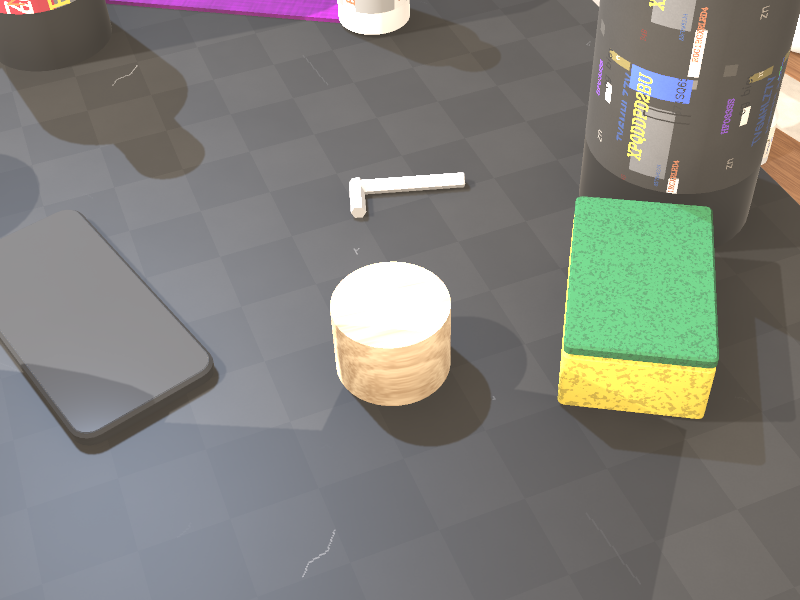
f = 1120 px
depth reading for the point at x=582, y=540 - 18 inches
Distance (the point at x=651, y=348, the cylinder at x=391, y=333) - 4 inches
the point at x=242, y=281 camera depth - 22 inches
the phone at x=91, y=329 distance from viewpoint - 21 inches
